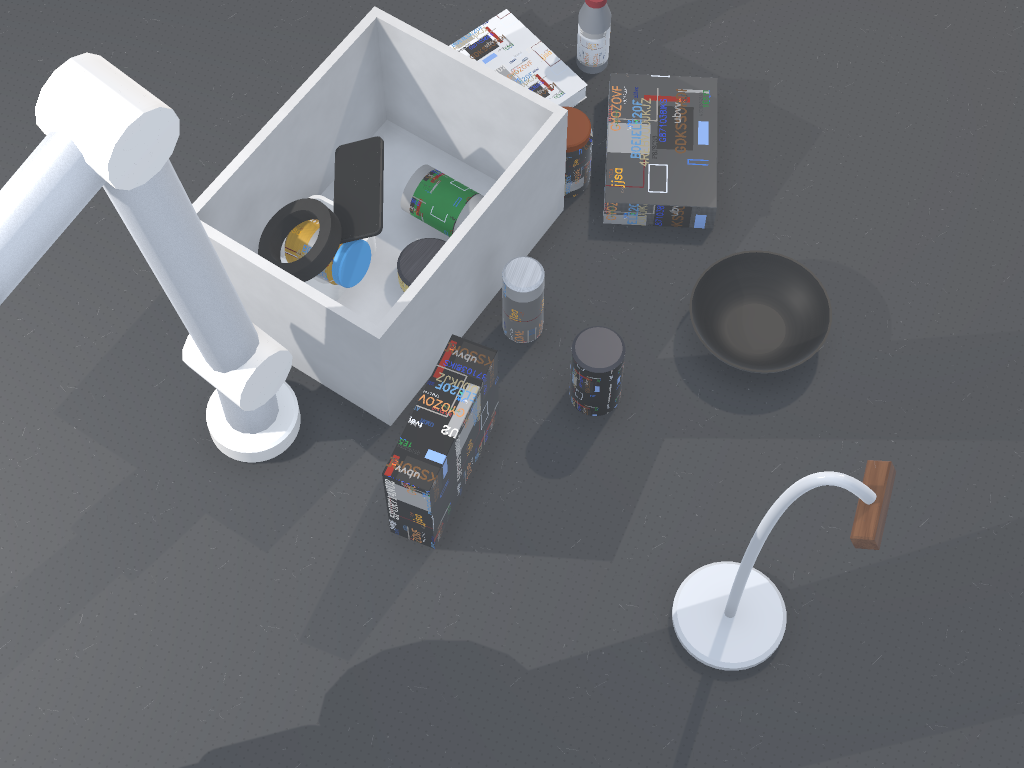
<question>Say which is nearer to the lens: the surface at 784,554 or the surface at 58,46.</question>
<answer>surface at 784,554</answer>
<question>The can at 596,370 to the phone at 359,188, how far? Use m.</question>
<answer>0.39</answer>
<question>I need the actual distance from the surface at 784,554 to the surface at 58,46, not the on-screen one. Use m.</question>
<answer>1.26</answer>
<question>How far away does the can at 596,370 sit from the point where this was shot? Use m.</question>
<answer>2.17</answer>
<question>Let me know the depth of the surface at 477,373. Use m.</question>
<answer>2.12</answer>
